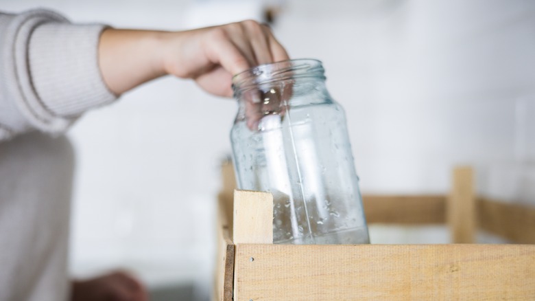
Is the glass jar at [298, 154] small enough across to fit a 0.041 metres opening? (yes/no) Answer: no
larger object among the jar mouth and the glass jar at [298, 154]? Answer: the glass jar
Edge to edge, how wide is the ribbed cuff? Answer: 0.093 metres
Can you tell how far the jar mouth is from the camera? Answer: 0.670 metres
